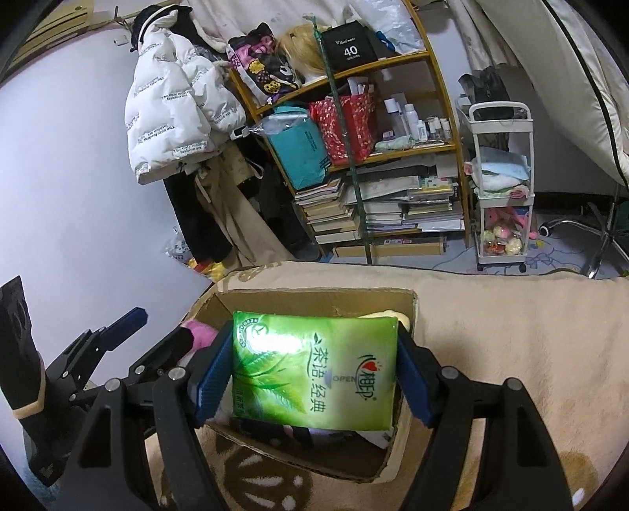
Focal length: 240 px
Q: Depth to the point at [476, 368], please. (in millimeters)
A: The depth is 196 millimeters.
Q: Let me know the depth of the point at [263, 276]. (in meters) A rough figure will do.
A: About 0.50 meters.
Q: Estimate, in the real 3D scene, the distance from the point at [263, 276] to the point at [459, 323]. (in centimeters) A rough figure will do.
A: Around 38 centimeters, point to point.
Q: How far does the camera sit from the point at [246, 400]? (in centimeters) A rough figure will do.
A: About 9 centimeters from the camera.
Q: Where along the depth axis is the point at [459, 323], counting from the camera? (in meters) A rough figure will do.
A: I'd say 0.25 meters.
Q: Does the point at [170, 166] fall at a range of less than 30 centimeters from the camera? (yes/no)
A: No.
